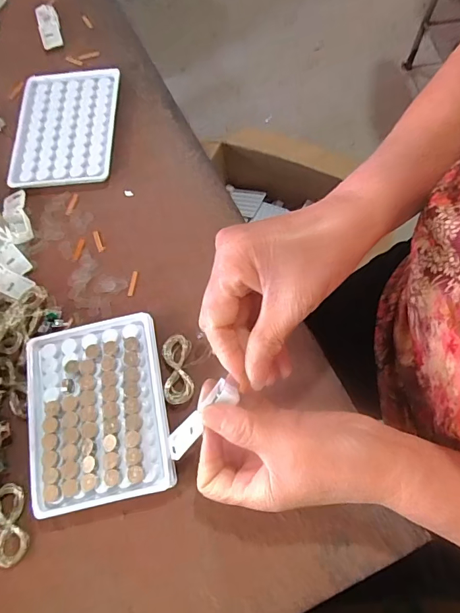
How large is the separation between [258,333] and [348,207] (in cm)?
8.7

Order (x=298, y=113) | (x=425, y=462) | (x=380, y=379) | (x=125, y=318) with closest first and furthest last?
(x=425, y=462) < (x=125, y=318) < (x=380, y=379) < (x=298, y=113)

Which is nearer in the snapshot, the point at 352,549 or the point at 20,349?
the point at 352,549

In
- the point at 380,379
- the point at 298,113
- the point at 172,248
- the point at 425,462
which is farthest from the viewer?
the point at 298,113

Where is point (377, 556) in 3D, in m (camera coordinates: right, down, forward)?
(0.096, 0.162, 0.253)

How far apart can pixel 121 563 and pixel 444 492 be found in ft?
0.697

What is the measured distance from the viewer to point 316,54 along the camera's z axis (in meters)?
1.476

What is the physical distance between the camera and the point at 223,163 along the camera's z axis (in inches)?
45.20

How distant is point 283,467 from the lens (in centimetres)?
23.1

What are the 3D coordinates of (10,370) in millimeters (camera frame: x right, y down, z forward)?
(-169, 55, 348)

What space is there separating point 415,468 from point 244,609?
5.60 inches

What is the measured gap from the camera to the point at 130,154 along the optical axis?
0.420 meters

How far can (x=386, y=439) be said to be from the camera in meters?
0.237

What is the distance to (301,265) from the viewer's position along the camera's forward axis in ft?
0.764

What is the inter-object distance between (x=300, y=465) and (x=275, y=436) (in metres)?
0.021

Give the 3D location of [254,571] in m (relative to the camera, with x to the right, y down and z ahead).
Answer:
(0.017, 0.175, 0.262)

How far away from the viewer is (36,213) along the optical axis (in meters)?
0.411

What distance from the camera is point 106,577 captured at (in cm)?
27.8

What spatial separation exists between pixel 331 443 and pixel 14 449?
0.241m

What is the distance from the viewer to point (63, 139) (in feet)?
1.420

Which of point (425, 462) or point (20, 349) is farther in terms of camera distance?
point (20, 349)

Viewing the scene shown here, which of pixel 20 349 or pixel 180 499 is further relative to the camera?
pixel 20 349

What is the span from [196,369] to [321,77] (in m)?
1.436
